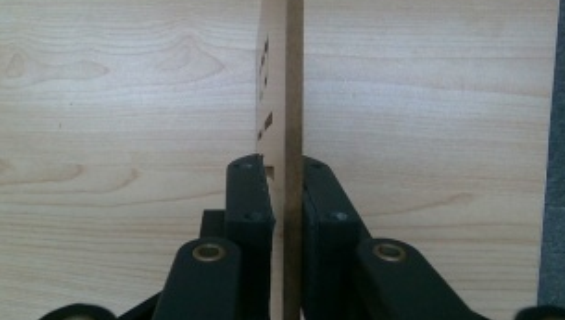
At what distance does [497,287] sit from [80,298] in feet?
0.74

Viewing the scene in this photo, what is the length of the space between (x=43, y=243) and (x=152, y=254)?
6.7 centimetres

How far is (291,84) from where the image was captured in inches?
3.15

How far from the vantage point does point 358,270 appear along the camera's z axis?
0.243 feet

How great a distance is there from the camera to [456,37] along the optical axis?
0.714 ft

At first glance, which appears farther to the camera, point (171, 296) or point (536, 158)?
point (536, 158)

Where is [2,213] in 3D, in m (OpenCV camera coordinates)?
(-0.167, 0.032, 0.223)

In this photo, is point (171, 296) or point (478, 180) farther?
point (478, 180)

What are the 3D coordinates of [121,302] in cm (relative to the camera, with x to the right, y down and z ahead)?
(-9.2, 8.2, 22.1)

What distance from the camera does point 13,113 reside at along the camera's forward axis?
22.3 cm

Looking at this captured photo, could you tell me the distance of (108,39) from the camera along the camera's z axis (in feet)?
0.73

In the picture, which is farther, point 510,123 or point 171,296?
point 510,123

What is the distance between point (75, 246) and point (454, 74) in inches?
9.02

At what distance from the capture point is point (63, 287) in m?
0.22

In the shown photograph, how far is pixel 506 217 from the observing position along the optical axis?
0.22 meters

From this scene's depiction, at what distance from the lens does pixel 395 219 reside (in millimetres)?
218

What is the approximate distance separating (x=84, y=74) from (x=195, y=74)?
6.6cm

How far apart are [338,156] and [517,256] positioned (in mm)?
104

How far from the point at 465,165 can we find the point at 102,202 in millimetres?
198

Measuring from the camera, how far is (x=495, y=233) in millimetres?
217

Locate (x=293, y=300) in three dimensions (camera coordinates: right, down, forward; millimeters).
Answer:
(2, 28, 82)
